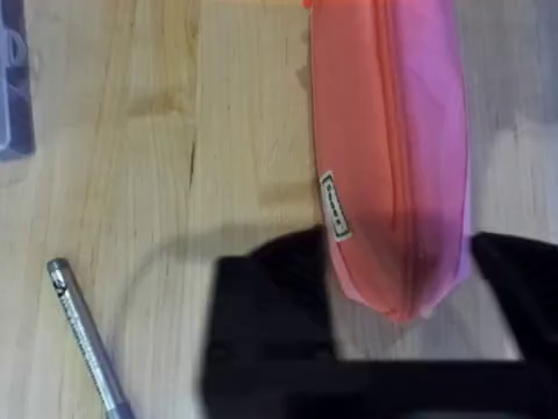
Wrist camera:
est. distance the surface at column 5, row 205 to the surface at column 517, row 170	336 mm
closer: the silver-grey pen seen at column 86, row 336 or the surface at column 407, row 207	The surface at column 407, row 207
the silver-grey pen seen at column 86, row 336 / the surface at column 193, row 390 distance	73 mm
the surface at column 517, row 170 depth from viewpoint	265 mm
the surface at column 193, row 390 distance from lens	258 mm
